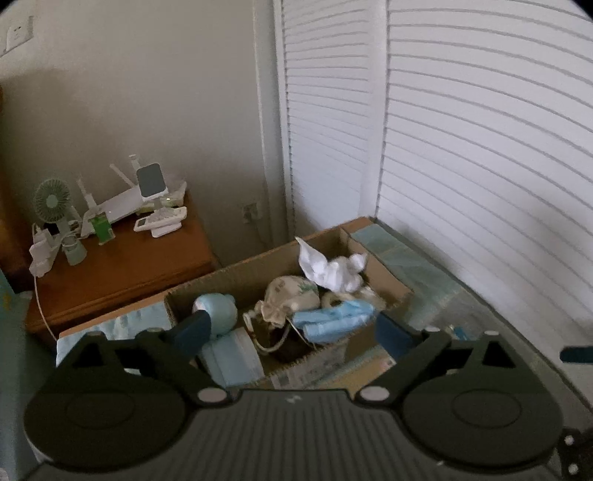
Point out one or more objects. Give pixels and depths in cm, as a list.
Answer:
- pale printed pouch (289, 300): 29.3 cm
- round blue plush (217, 311): 26.5 cm
- cardboard box (393, 285): 28.4 cm
- white crumpled cloth (330, 268): 30.6 cm
- blue folded cloth (334, 322): 25.5 cm

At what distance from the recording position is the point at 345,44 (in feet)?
1.403

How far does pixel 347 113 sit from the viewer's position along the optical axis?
51.6cm

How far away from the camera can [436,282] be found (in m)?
0.347

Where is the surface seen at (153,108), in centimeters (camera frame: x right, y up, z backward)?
(-39.2, 39.6, -63.3)

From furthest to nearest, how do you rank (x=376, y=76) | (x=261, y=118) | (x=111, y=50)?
(x=261, y=118), (x=111, y=50), (x=376, y=76)

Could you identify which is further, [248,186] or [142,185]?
[248,186]

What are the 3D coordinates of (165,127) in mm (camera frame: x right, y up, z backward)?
(-367, 351, -681)

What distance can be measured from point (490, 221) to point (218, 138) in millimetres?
752

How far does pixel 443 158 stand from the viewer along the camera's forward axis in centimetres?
32.5

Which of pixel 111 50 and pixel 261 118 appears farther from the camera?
pixel 261 118

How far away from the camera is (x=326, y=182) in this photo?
697 millimetres

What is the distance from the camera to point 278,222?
1036mm

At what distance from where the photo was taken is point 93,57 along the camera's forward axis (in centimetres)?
45.2

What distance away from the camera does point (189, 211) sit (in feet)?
2.153

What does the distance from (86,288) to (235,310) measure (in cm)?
40.1

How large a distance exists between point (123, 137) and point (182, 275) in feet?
1.561

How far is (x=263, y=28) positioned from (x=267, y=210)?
25.26 inches
